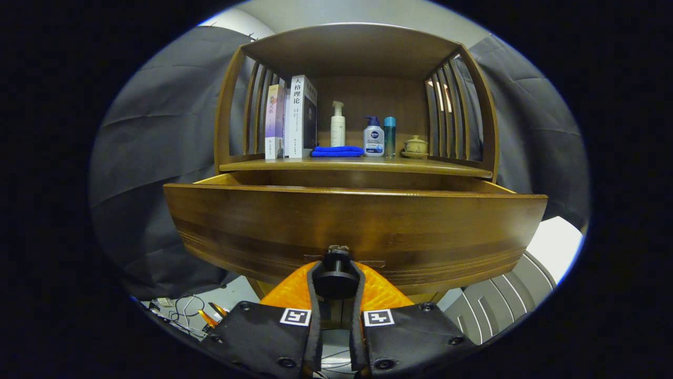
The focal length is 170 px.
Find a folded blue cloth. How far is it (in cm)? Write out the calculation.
Pixel: (337, 152)
Endpoints: (311, 152), (364, 151)
Apparent span = sqrt((364 - 311)**2 + (152 - 151)**2) = 53 px
Real span ~ 13.5 cm
Depth = focal length * real span / apparent span = 170 * 13.5 / 53 = 43.3 cm
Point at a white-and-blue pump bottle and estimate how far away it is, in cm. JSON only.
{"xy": [374, 137], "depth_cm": 45.7}
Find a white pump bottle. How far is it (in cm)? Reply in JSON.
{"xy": [338, 125], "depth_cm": 46.2}
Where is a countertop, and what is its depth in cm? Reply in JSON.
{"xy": [452, 167], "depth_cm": 24.6}
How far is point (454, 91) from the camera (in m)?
0.29
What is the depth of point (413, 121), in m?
0.52
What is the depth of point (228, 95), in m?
0.25
